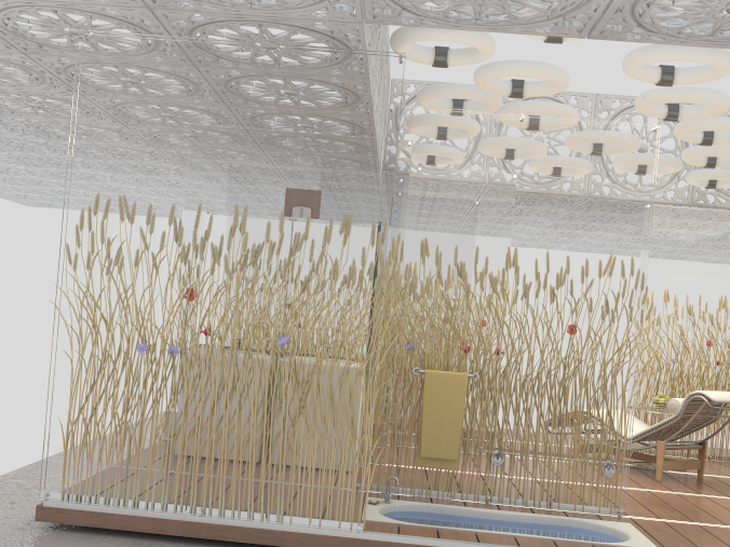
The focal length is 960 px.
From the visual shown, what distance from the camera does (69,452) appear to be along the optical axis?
17.0 ft

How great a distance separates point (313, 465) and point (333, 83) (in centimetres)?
207

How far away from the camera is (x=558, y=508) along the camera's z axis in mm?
6320

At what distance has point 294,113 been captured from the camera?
17.2 ft

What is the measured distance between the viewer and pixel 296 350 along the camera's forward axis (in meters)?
5.18

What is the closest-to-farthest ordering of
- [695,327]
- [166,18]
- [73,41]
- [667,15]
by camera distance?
[667,15]
[166,18]
[73,41]
[695,327]

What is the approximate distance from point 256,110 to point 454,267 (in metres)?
1.87

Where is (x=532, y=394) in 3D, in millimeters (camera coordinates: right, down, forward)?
(1116, 805, 6365)

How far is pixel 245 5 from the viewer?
207 inches

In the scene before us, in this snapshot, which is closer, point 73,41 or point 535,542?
point 535,542

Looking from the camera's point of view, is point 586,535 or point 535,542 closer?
point 535,542

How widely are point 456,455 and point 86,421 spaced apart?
2.42 meters

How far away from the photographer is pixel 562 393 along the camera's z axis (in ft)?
20.9

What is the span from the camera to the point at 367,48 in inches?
239

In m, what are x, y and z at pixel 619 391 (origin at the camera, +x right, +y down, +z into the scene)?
(1.68, 0.78, 6.34)

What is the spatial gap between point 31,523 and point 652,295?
22.7 feet

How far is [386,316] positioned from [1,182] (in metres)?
10.8

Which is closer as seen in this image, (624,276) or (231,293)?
(231,293)

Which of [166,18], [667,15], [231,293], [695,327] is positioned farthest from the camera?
[695,327]

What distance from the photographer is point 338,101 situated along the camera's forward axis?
524cm

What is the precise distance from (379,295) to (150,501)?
5.54ft

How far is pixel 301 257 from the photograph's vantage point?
5.20 meters

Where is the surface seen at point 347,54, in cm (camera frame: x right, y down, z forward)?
(-10, -118, 525)
